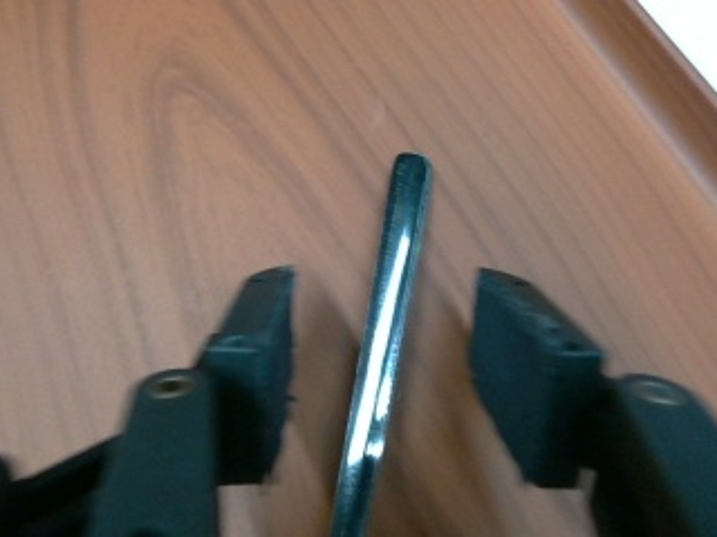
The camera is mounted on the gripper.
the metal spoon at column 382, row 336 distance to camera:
11 cm
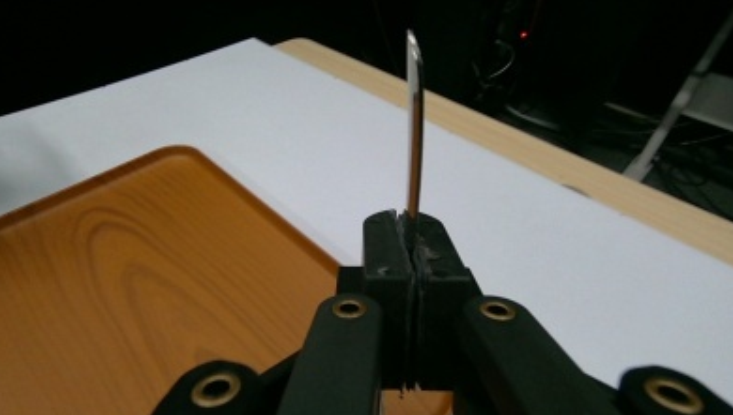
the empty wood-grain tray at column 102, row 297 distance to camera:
31 cm
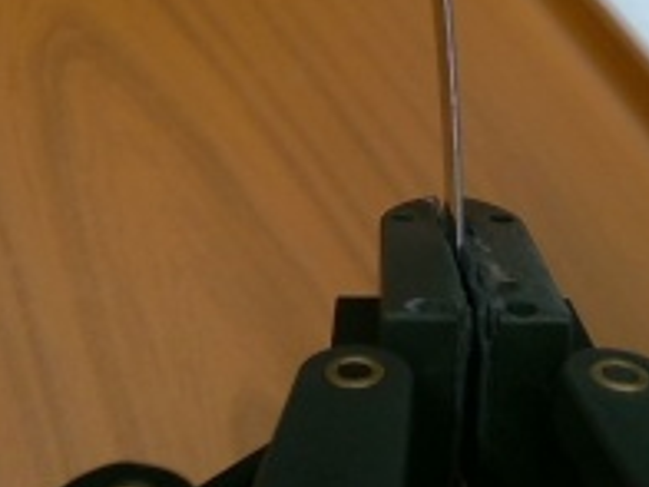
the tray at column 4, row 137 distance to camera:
17 cm
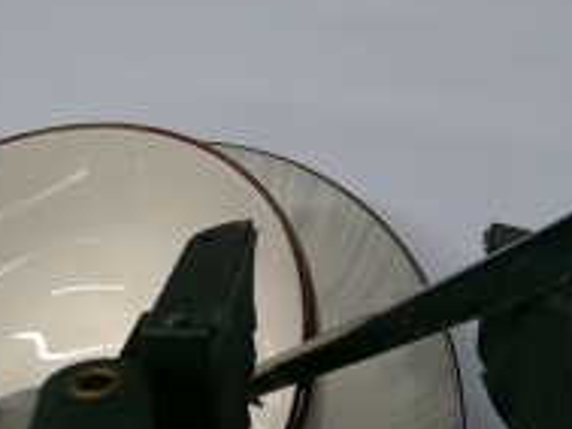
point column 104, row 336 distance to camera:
16 cm
